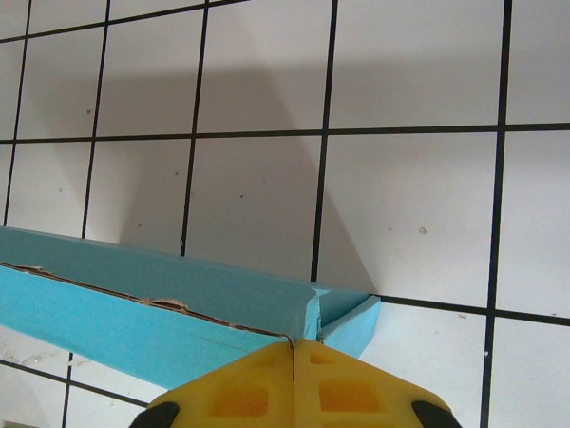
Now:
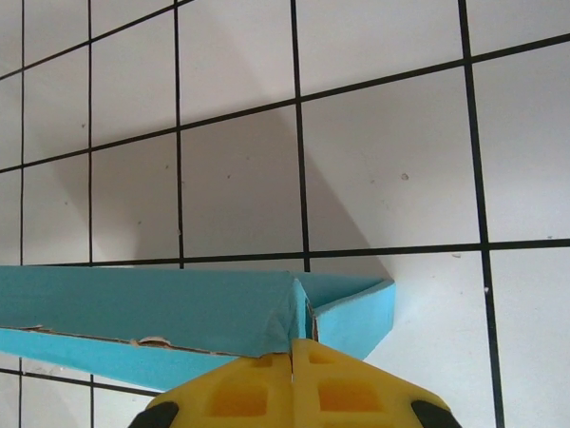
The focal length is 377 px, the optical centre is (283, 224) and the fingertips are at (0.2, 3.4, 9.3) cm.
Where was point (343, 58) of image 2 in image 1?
[376, 99]
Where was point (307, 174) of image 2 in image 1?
[323, 209]
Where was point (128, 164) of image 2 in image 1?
[135, 161]
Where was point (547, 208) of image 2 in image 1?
[557, 287]
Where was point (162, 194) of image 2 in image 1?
[168, 201]
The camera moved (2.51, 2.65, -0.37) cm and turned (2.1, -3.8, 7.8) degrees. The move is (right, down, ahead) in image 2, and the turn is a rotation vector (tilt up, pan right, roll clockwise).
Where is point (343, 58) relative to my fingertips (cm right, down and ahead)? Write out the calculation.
Same point in image 1: (376, 99)
Lens distortion: small
Corrected for the turn = (376, 99) rotated by (-2.1, 3.8, -7.8) degrees = (384, 99)
Shift in x = 384 − 343 = 41 px
Pixels from centre = 384 − 283 = 101 px
Depth = (focal length × move right − pixels from centre × move ahead) / shift = (377 × 2.51 − 101 × (-0.37)) / 41 = (946.27 − (-37.37)) / 41 = 983.64 / 41 = 24.0 cm
Right of the camera = (x − centre x) × depth / focal length = (343 − 283) × 24.0 / 377 = 3.8 cm
Down from the camera = (y − centre y) × depth / focal length = (58 − 224) × 24.0 / 377 = -10.6 cm
From the fingertips = (right, down, depth) − fingertips = (3.8, -10.6, 24.0) − (0.2, 3.4, 9.3) = (3.6, -14.0, 14.7) cm
Would the fingertips close on that exact spot? no
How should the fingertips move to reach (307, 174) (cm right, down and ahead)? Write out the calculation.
Same point in image 1: (323, 209)
Lens distortion: small
Corrected for the turn = (323, 209) rotated by (-2.1, 3.8, -7.8) degrees = (347, 216)
Shift in y = 216 − 174 = 42 px
Pixels from centre = 216 − 224 = -8 px
Depth = (focal length × move down − pixels from centre × move ahead) / shift = (377 × 2.65 − (-8) × (-0.37)) / 42 = (999.05 − 2.96) / 42 = 996.09 / 42 = 23.7 cm
Right of the camera = (x − centre x) × depth / focal length = (307 − 283) × 23.7 / 377 = 1.5 cm
Down from the camera = (y − centre y) × depth / focal length = (174 − 224) × 23.7 / 377 = -3.1 cm
From the fingertips = (right, down, depth) − fingertips = (1.5, -3.1, 23.7) − (0.2, 3.4, 9.3) = (1.3, -6.5, 14.4) cm
Would the fingertips close on that exact spot? no
